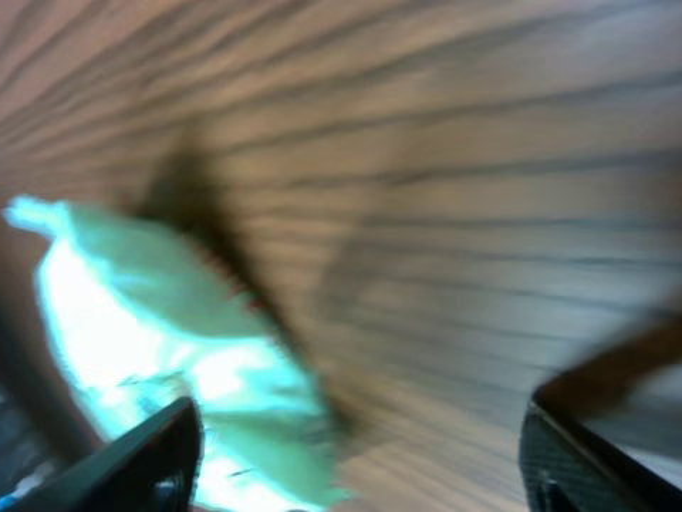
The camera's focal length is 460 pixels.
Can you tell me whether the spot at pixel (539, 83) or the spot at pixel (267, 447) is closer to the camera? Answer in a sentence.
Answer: Of the two, the spot at pixel (539, 83) and the spot at pixel (267, 447), the one nearest the camera is the spot at pixel (539, 83).
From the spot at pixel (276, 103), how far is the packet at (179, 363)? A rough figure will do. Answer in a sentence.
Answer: The 3D distance between the spot at pixel (276, 103) and the packet at (179, 363) comes to 3 in.
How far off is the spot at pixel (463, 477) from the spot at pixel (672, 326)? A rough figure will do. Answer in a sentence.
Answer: A straight line from the spot at pixel (672, 326) to the spot at pixel (463, 477) would be 3 in long.
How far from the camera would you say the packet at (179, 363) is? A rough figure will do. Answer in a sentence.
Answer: The estimated depth of the packet at (179, 363) from the camera is 5 in.
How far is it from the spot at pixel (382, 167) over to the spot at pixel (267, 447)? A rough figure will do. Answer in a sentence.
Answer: The direct distance between the spot at pixel (382, 167) and the spot at pixel (267, 447) works out to 4 in.
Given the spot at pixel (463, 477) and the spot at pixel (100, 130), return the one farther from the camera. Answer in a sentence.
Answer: Measured from the camera, the farther of the spot at pixel (463, 477) and the spot at pixel (100, 130) is the spot at pixel (100, 130).
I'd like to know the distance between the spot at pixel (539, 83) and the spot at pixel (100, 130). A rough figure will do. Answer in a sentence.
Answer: Taking depth into account, the spot at pixel (539, 83) and the spot at pixel (100, 130) are 5 in apart.
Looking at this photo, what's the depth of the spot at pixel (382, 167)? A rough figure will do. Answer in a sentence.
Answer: By my estimate, the spot at pixel (382, 167) is 3 in from the camera.
